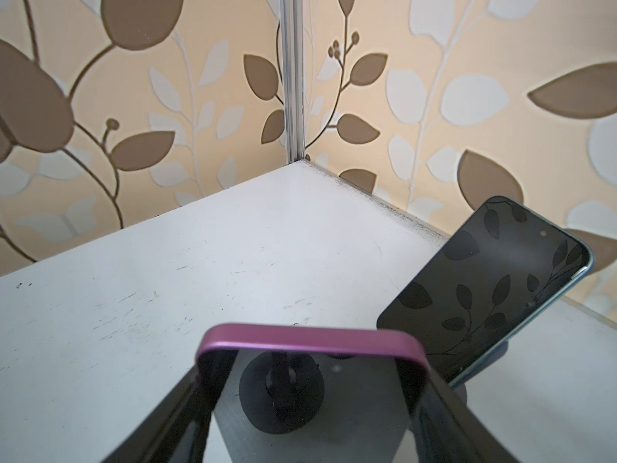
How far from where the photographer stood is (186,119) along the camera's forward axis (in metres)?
0.488

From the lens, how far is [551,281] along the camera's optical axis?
0.156m

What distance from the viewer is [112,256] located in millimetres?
387

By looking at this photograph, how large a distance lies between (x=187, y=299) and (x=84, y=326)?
0.364 feet

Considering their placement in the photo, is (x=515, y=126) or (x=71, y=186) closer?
(x=515, y=126)

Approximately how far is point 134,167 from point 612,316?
74.0 centimetres

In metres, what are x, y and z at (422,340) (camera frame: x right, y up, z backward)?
(0.091, -0.081, -0.206)

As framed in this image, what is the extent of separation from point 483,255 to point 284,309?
0.217 m

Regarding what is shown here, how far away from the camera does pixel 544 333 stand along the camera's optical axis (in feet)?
0.967

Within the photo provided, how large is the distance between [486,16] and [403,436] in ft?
1.359

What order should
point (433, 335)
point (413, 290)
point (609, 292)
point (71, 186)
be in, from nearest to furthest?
1. point (433, 335)
2. point (413, 290)
3. point (609, 292)
4. point (71, 186)

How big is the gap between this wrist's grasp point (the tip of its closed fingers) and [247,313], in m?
0.235

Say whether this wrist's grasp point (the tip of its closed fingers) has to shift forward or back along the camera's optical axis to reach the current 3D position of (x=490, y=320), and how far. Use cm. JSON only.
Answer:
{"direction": "forward", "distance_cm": 8.0}

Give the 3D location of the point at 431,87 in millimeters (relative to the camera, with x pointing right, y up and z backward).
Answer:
(183, 200, -378)

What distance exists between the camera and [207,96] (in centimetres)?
49.1

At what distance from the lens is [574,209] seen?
31.0 centimetres

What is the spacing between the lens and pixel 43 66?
0.343m

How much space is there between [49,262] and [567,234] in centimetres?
57.5

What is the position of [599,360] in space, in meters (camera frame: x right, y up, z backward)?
(0.307, -0.128, -0.272)

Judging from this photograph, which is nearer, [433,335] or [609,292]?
[433,335]

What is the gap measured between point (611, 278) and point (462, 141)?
23.6 cm

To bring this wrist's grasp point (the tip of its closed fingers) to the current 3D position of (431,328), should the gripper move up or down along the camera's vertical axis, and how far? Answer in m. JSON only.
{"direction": "down", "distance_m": 0.023}

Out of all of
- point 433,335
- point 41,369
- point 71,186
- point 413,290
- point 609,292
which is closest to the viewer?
point 433,335

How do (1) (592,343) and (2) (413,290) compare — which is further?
(1) (592,343)

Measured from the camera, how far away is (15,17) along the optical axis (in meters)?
0.311

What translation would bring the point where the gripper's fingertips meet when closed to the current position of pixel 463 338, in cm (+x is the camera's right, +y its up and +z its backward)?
(11.0, -2.3, -8.9)

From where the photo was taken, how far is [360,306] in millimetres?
323
